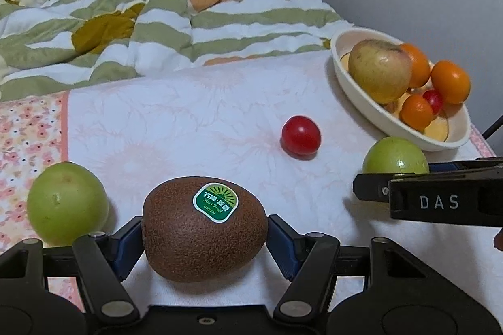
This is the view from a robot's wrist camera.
Operator: If this photo were flipped left-to-right, would the red cherry tomato at (301, 136) be to the right or left of the kiwi?
Robot: Left.
Operator: In standard image pixel coordinates, would the check x(the small green fruit at (67, 203)) < x(the red cherry tomato at (301, 136)) pass?
Robot: Yes.
Operator: Moving straight at a fixed speed, which of the red cherry tomato at (301, 136) or the small green fruit at (67, 203) would take the camera more seconds to touch?
Robot: The red cherry tomato.
Operator: The small green fruit at (67, 203) would end up on which side, right or left, if the picture were turned through 360°?
Robot: Left.
Operator: Is the claim 'the red cherry tomato at (301, 136) is nearer the camera than the small green fruit at (67, 203)' false?
Robot: Yes.
